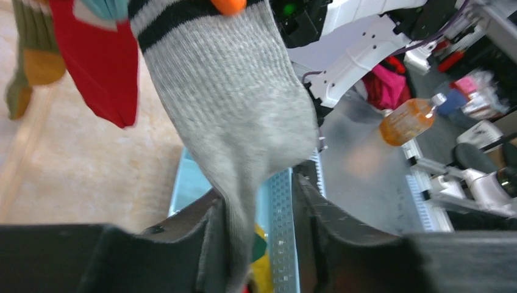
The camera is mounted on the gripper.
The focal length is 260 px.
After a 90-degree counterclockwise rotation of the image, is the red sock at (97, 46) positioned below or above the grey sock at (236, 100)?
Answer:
Below
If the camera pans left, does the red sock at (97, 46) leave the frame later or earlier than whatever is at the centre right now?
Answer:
Later
